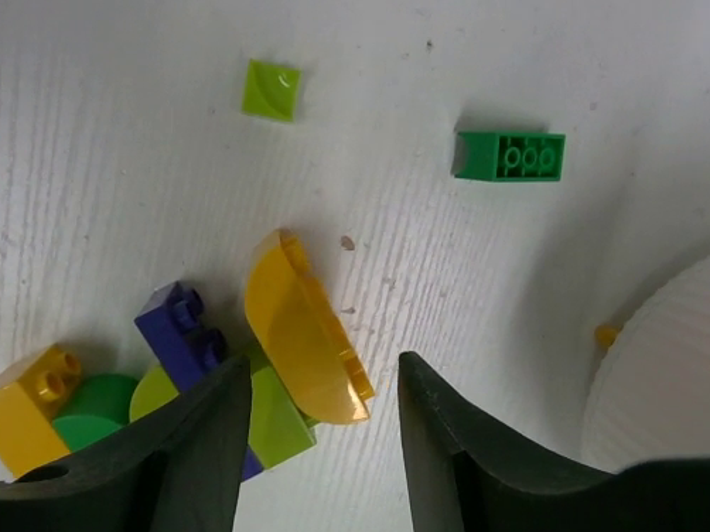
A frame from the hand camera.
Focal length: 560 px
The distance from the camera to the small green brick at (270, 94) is 0.171 metres.
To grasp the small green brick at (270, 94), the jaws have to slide left.
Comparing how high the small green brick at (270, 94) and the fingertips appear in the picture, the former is higher.
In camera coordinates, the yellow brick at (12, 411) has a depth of 0.165 metres.
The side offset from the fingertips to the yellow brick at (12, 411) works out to 0.093 metres left.
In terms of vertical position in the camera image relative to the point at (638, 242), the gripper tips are further down.
